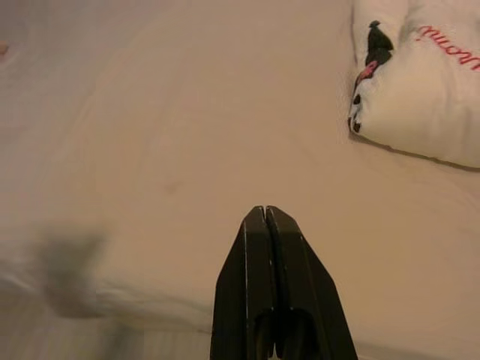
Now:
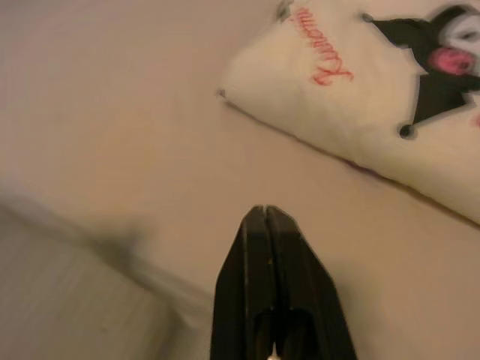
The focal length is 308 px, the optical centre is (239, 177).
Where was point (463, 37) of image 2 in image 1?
out of view
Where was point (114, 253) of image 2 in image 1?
hidden
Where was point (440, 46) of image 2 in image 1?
out of view
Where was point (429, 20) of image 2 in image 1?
out of view
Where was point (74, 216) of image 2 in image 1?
hidden
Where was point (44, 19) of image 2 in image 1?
[72, 72]
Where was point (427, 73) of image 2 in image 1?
out of view
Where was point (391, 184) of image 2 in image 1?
out of view
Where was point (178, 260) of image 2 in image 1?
[387, 310]
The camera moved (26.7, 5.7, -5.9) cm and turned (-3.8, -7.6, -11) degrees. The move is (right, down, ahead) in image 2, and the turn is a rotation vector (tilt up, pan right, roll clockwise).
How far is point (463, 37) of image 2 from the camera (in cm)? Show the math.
Match in image 1: out of view, so can't triangulate
Depth ≈ 38.3 cm
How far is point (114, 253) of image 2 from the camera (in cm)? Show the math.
Match in image 1: hidden, so can't triangulate
Depth ≈ 44.3 cm
